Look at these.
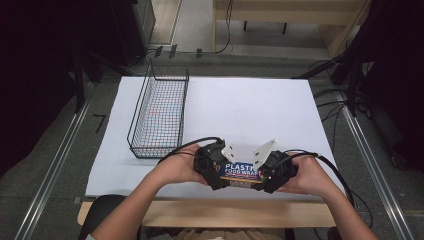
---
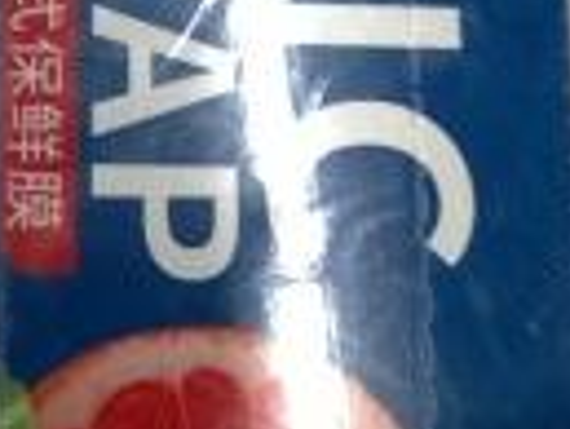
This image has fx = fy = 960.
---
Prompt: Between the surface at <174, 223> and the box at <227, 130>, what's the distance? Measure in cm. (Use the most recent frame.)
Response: Around 0.8 cm.

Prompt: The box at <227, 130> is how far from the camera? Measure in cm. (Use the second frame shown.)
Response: Around 7.5 cm.

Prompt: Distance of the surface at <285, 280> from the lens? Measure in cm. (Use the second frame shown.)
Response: Around 7.4 cm.

